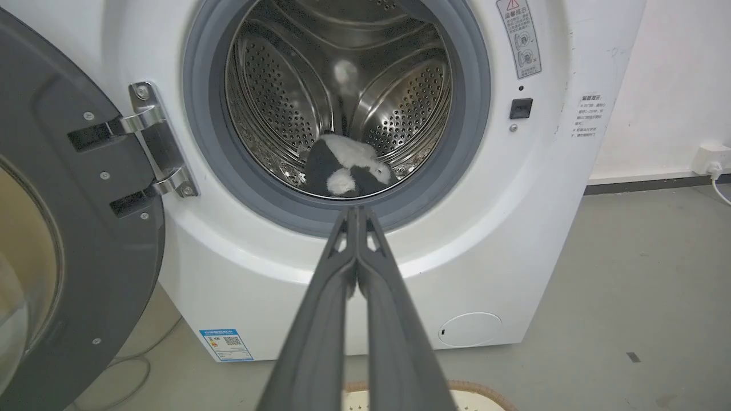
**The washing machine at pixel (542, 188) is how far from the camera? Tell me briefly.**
34.5 cm or so.

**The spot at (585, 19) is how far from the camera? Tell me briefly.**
24.9 cm or so.

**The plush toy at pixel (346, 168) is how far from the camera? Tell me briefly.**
53.2 cm or so.

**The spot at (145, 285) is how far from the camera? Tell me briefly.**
32.8 cm or so.

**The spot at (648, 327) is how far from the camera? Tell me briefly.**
55.6 cm or so.

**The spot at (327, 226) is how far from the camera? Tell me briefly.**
39.9 cm or so.

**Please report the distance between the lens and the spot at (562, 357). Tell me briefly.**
About 53.0 cm.

